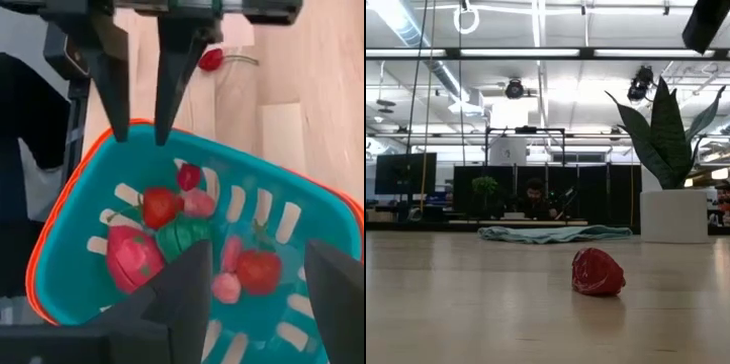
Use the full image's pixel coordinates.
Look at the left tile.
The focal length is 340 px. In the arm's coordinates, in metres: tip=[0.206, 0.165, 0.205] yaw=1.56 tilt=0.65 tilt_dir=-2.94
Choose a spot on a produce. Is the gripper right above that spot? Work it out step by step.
Produce: pixel (173, 236)
Going straight down, the gripper lands at: (278, 273)
Offset right in the image ~ -0.091 m
Offset up in the image ~ 0.032 m
Image right, in the arm's axes = (cos(yaw), sin(yaw)) = (cos(1.56), sin(1.56)) = (0.011, 1.000)
Image up, in the arm's axes = (-sin(yaw), cos(yaw)) = (-1.000, 0.011)
Move = offset right * image right + offset up * image up = -0.091 * (0.011, 1.000) + 0.032 * (-1.000, 0.011) = (-0.033, -0.091) m
New position = tip + move = (0.206, 0.165) + (-0.033, -0.091) = (0.173, 0.074) m
Distance to move = sqrt((-0.033)**2 + (-0.091)**2) = 0.097 m
Lined up (within 0.02 m)? 0.097 >= 0.02, so no
